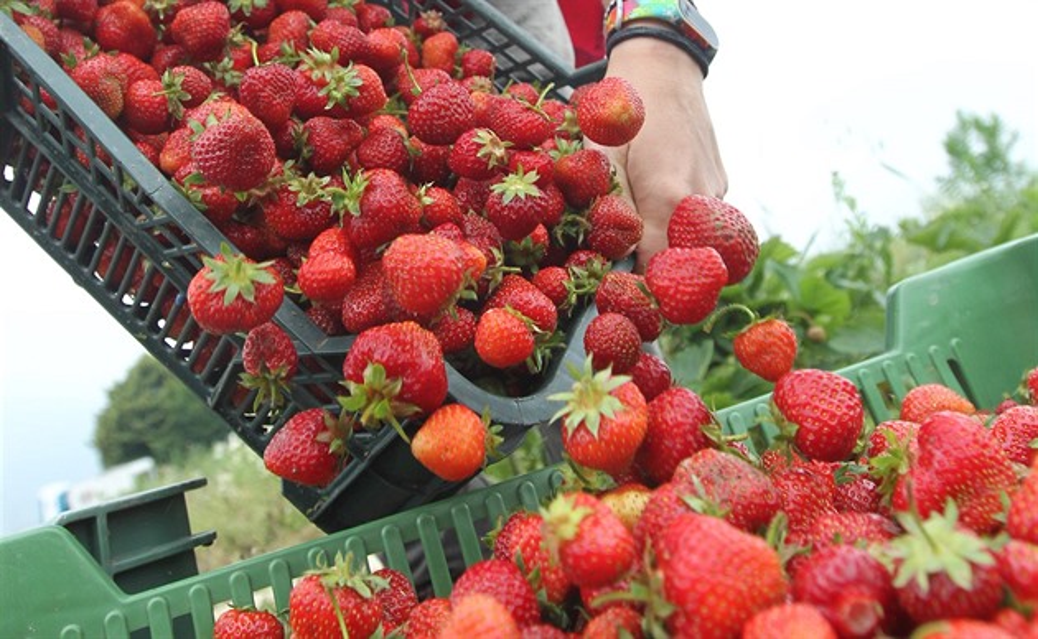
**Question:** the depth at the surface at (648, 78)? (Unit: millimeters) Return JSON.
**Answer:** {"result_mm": 628}

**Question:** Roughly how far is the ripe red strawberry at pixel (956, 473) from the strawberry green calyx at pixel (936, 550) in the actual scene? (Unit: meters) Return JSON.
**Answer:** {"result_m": 0.055}

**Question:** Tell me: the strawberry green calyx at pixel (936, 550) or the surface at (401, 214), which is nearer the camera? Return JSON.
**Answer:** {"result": "strawberry green calyx at pixel (936, 550)"}

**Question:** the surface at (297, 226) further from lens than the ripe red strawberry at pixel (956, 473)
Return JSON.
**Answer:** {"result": true}

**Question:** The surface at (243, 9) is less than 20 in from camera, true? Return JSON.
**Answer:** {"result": false}

